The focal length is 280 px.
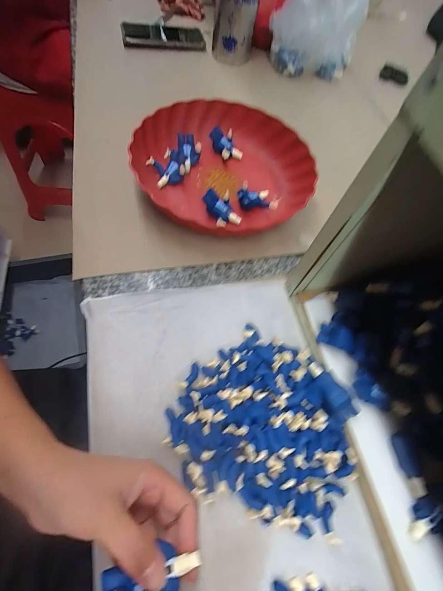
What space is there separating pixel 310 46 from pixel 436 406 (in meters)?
0.63

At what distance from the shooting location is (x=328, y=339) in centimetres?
29.6

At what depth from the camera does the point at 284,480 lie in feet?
0.79

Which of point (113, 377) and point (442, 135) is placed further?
point (113, 377)

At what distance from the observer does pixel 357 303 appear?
30.0 centimetres

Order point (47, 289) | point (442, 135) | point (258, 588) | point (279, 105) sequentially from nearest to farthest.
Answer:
1. point (442, 135)
2. point (258, 588)
3. point (279, 105)
4. point (47, 289)

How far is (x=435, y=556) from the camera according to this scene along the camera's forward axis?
23.5 centimetres

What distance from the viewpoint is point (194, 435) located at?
25.4 centimetres

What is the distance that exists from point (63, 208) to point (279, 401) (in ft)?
4.02

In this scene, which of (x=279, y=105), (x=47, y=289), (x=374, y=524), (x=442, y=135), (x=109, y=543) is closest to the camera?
(x=442, y=135)

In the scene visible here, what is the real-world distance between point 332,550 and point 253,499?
0.08m

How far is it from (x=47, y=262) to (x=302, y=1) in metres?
1.00

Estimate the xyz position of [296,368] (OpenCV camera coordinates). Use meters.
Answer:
(0.075, 0.073, 0.281)

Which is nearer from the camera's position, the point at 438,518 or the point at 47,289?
the point at 438,518

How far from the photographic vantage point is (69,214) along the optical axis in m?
1.18

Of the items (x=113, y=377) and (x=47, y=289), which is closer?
(x=113, y=377)

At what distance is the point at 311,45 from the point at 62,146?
1.20 metres

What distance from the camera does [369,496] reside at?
0.25 metres

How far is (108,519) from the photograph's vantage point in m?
0.17

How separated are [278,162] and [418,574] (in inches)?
18.86

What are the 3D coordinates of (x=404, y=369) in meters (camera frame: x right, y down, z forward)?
(0.170, 0.069, 0.261)

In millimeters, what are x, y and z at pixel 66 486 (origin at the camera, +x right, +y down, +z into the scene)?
(-99, 122, 179)

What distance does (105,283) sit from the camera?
1.049 ft
